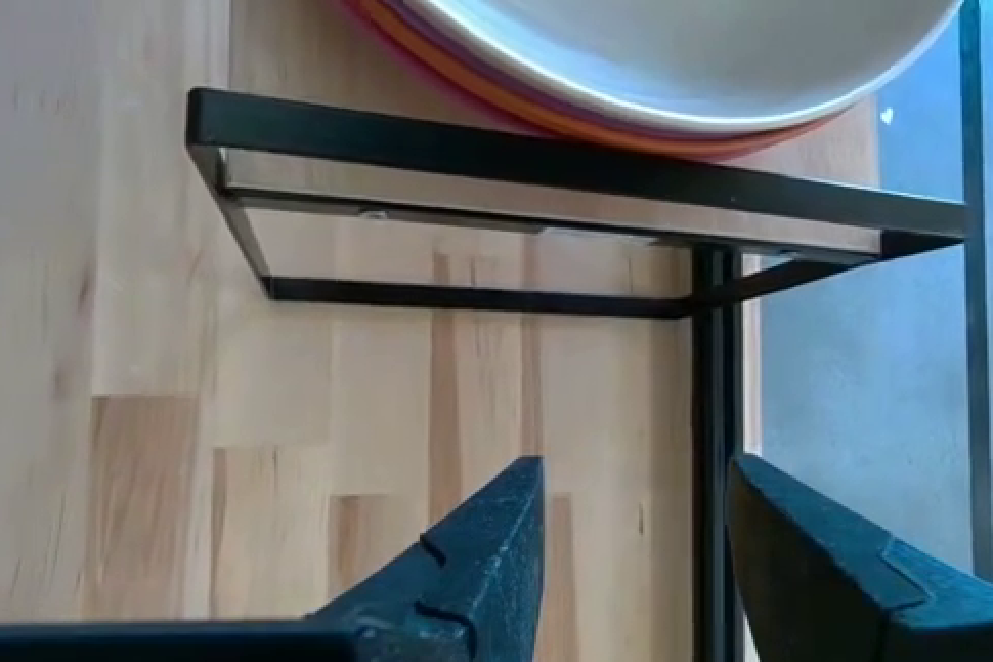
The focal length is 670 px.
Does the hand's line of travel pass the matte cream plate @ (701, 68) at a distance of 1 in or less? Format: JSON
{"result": false}
